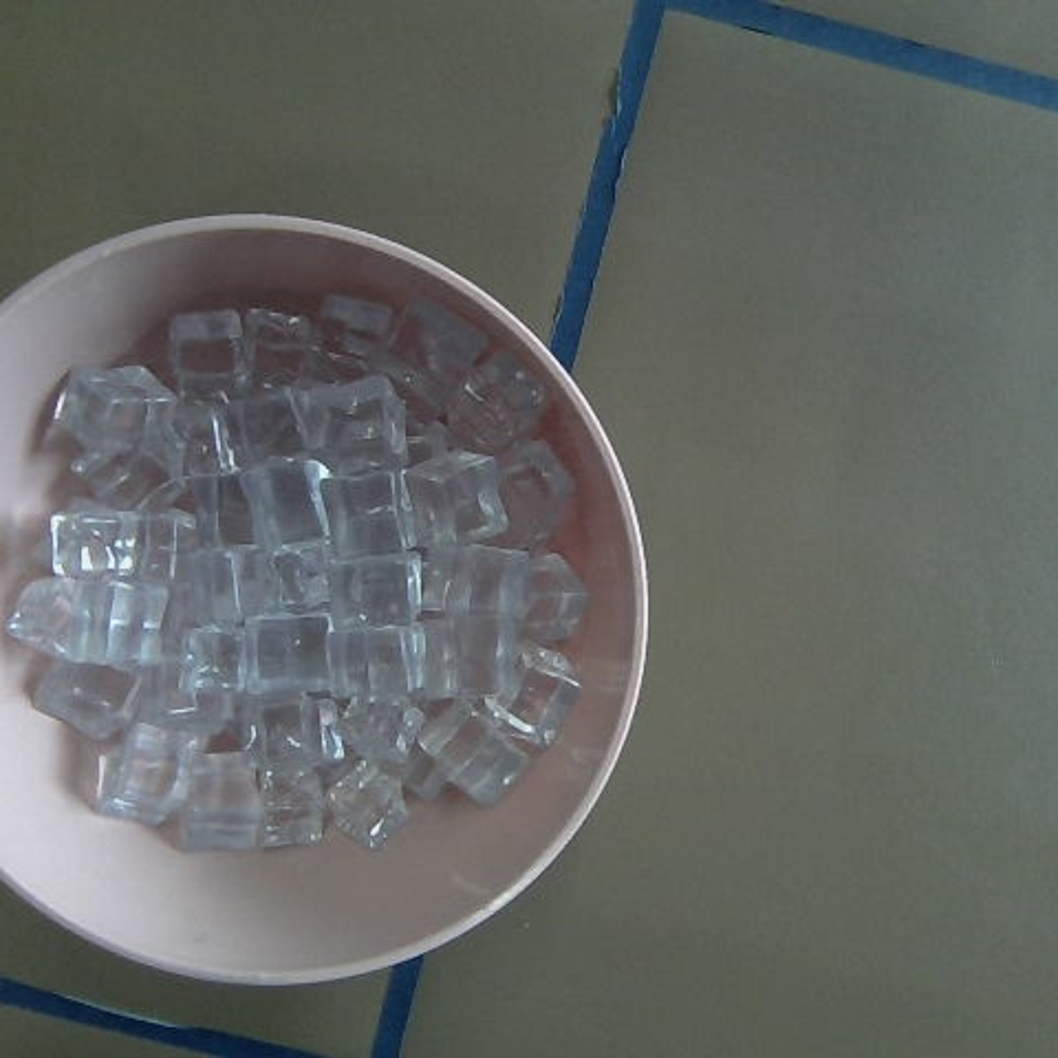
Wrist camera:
If the bowl located at (333, 909) were picked up and set down at the ice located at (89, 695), which way would it have moved across the image: left or right?

left

Picture-wise, does getting the bowl located at (333, 909) to the ice require moving it down or up?

up

